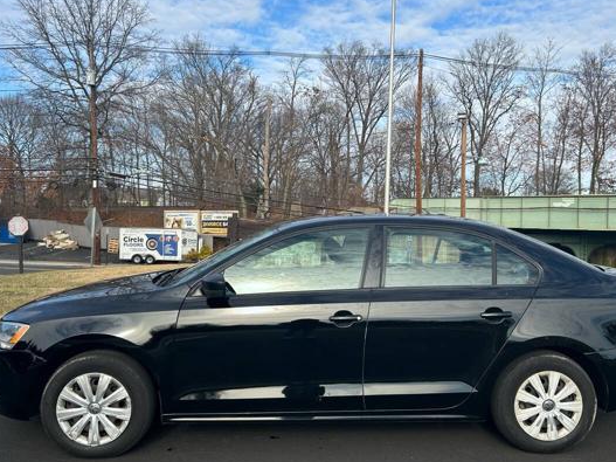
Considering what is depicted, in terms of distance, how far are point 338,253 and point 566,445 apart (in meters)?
2.00

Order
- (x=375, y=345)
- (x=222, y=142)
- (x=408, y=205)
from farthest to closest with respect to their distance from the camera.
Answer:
(x=222, y=142), (x=408, y=205), (x=375, y=345)

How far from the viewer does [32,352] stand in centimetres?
325

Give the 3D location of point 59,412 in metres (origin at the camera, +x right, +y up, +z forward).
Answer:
(-1.60, -1.16, 3.24)

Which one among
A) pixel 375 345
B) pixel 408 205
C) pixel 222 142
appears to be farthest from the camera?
pixel 222 142

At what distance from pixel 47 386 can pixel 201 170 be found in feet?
167

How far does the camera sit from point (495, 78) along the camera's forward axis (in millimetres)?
55183

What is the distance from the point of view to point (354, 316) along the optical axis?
126 inches

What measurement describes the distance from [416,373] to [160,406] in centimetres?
169

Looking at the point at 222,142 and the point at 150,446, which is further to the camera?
the point at 222,142

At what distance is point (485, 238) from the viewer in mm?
3479

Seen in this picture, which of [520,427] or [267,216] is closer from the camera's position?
[520,427]

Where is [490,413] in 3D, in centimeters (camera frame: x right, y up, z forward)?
(125, -125, 332)

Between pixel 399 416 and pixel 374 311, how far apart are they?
740 millimetres

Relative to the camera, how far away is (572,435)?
10.6ft

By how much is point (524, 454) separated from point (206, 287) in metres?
2.39

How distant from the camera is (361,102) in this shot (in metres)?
57.9

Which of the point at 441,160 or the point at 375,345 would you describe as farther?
the point at 441,160

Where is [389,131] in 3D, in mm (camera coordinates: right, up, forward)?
(3439, 4165, 20659)

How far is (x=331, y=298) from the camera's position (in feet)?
10.6

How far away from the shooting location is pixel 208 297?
10.6 ft

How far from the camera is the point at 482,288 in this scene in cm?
332

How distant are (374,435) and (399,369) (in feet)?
2.28
